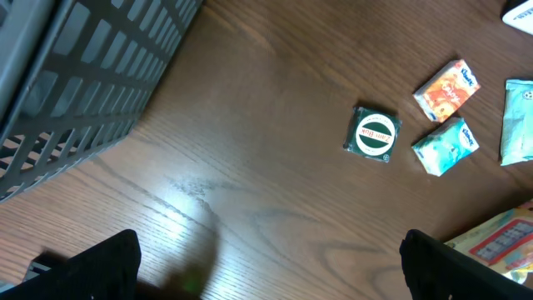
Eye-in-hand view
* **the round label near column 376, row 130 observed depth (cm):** 36
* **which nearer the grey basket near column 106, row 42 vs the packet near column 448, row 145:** grey basket
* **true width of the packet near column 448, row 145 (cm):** 5
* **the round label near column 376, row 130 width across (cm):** 5
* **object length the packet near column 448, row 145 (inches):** 3
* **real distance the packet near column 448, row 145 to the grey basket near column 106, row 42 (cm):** 41
